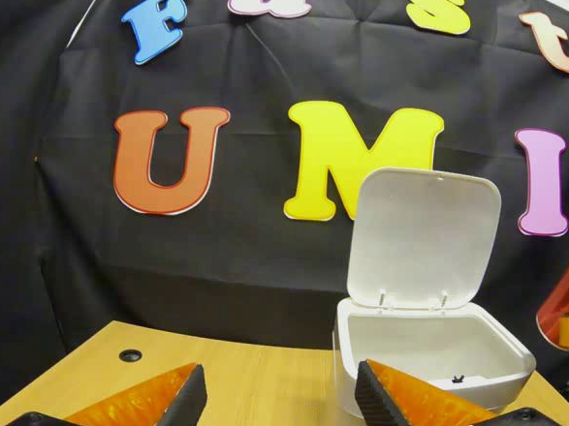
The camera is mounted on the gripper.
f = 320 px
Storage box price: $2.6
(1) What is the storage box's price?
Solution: The storage box costs $2.6.
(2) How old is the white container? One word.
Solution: Unknown
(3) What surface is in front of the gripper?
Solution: A light wooden tabletop
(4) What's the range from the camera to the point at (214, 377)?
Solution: That's 52.8cm.
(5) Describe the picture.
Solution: A robot gripper with orange fingertips is over a wooden table holding an open white lidded container, with colorful letters on a black backdrop behind it.
